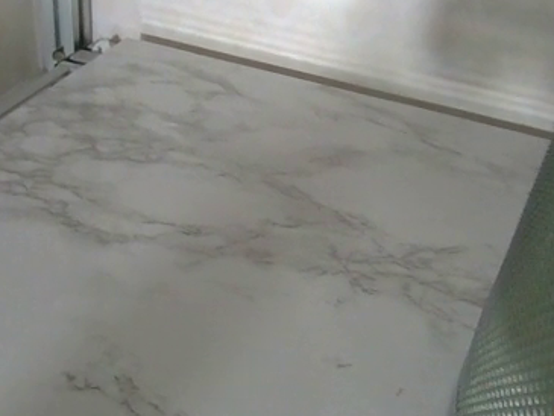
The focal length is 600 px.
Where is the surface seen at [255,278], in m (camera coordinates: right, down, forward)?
(-0.010, 0.034, 0.284)

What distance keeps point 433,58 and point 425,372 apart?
0.30 m

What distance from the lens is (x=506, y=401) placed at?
0.587 feet

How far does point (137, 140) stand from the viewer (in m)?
0.37

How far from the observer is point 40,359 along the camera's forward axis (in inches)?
8.92

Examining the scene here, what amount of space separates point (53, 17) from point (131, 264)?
1.045ft

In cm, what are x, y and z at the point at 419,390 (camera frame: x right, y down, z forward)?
(5.8, 7.5, 24.3)

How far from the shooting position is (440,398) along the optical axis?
0.24 metres

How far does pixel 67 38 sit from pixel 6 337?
353mm

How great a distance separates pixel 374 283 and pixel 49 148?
0.673ft

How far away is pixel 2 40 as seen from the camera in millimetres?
462

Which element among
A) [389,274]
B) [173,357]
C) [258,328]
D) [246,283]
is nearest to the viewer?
[173,357]

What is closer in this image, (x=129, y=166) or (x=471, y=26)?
(x=129, y=166)

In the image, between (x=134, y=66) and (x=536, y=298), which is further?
(x=134, y=66)

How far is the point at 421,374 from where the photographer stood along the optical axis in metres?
0.25

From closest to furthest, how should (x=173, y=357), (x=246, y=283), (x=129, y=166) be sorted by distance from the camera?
1. (x=173, y=357)
2. (x=246, y=283)
3. (x=129, y=166)

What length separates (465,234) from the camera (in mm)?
339

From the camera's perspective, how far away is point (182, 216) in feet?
1.03

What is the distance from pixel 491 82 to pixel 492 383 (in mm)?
336

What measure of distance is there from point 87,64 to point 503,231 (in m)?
0.32

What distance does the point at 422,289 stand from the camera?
0.969 feet

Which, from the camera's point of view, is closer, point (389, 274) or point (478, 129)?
point (389, 274)

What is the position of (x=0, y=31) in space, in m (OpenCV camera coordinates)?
(-0.217, -0.139, 0.458)
